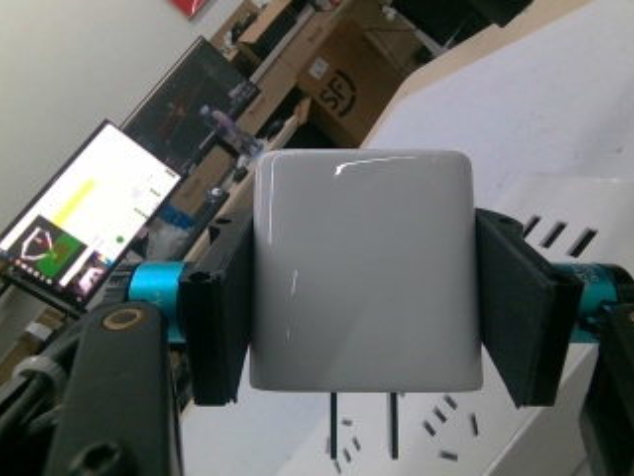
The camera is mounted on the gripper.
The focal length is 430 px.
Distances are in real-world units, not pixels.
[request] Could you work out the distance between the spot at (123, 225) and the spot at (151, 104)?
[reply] 0.49 m
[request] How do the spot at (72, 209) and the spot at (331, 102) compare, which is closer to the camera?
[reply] the spot at (72, 209)
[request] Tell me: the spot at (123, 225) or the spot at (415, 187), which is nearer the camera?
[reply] the spot at (415, 187)
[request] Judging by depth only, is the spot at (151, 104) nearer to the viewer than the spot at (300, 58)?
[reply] yes
